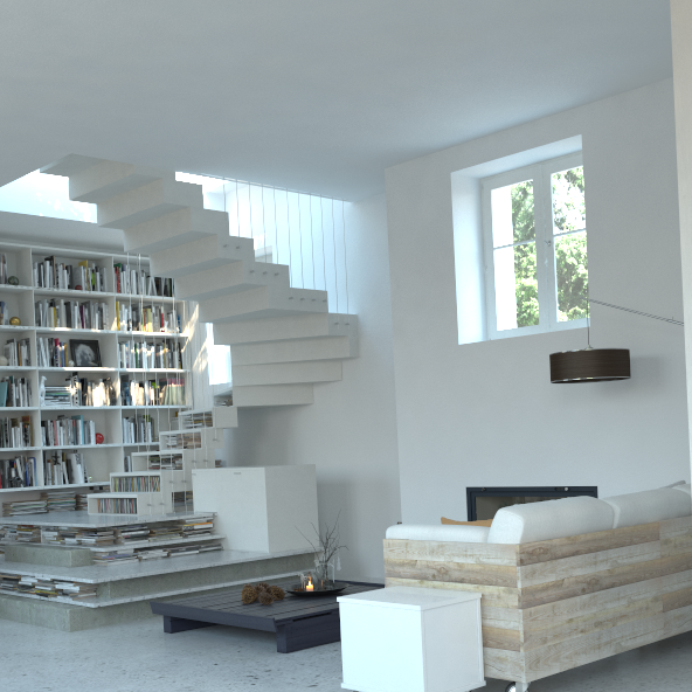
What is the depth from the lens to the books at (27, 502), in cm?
963.9
